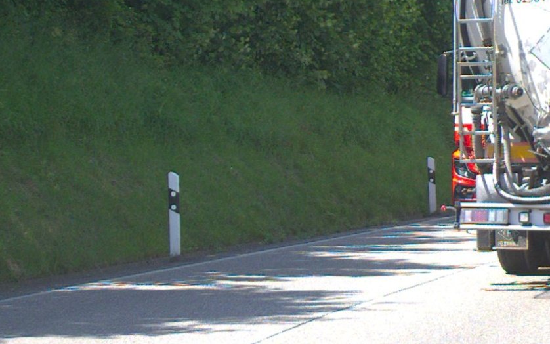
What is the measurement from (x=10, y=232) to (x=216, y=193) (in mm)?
7480

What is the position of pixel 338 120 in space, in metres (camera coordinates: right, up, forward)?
(1.19, 0.97, 42.18)

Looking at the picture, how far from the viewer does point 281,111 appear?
38.4 meters

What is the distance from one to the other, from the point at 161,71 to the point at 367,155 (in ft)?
29.1

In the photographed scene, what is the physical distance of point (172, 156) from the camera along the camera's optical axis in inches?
1249

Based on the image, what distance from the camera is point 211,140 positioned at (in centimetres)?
3410

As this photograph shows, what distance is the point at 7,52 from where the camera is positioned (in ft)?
98.9

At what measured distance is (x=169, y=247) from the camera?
28.2m

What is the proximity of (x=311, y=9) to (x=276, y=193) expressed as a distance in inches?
339

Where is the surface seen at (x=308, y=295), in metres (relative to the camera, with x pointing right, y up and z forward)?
(0.31, -1.13, 20.72)

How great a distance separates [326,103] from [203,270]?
17.6m

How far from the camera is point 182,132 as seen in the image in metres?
33.1

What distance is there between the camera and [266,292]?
840 inches

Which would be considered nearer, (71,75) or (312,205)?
(71,75)

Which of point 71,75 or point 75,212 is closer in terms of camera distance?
point 75,212

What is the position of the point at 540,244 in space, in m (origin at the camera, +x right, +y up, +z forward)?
(2.65, -0.72, 22.46)

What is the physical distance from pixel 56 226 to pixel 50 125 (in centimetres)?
300

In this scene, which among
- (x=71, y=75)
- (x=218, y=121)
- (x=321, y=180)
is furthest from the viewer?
(x=321, y=180)

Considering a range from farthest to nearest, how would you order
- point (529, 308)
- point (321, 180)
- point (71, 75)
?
point (321, 180), point (71, 75), point (529, 308)

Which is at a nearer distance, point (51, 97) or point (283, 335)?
point (283, 335)

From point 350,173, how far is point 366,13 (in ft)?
21.1

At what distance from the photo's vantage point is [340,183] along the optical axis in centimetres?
3762

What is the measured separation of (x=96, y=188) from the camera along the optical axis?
2795 centimetres
